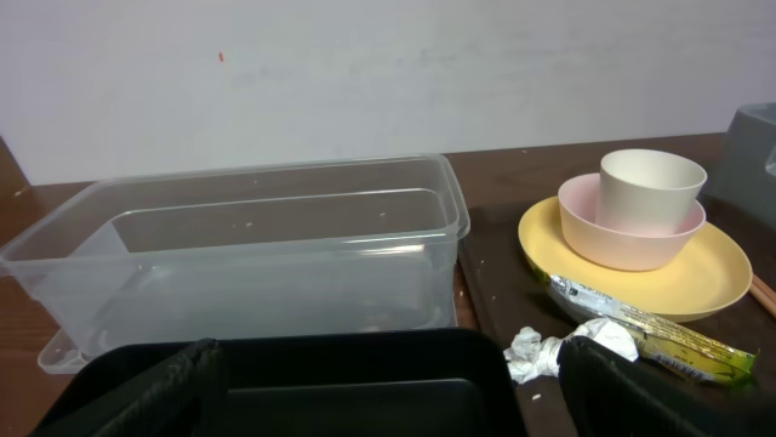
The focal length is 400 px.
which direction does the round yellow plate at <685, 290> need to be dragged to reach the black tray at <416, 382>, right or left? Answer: left
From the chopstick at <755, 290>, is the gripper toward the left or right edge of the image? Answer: left
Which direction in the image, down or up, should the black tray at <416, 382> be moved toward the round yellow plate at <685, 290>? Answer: up
